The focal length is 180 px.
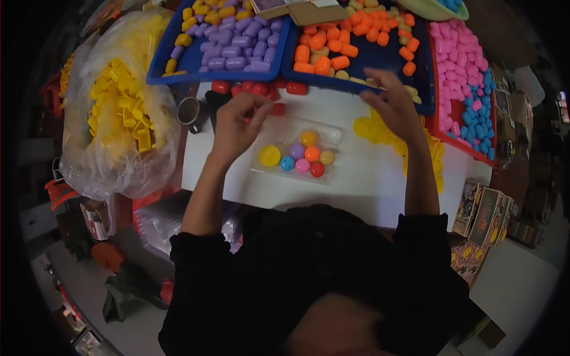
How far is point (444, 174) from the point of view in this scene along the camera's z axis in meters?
0.440

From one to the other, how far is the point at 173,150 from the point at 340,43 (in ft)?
1.606

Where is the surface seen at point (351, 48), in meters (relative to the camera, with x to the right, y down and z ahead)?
(0.132, -0.316, 0.354)

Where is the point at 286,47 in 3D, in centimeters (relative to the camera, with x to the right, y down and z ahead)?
(-2.3, -27.1, 31.2)

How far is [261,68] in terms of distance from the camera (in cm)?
32.3

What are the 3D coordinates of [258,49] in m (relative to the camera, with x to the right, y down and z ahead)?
(-0.093, -0.308, 0.354)

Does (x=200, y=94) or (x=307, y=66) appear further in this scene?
(x=200, y=94)

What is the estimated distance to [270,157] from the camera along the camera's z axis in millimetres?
355

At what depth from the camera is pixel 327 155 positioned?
0.368 m

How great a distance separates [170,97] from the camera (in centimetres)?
34.8

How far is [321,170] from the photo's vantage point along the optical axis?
37.6cm

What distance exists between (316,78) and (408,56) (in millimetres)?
297

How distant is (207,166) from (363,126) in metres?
0.341

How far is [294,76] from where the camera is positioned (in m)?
0.345

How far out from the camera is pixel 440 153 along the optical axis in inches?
15.11

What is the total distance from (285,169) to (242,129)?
0.149 meters

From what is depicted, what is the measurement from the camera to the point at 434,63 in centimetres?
31.2

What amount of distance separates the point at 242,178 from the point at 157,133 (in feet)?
0.879

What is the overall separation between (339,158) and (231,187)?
26.0cm
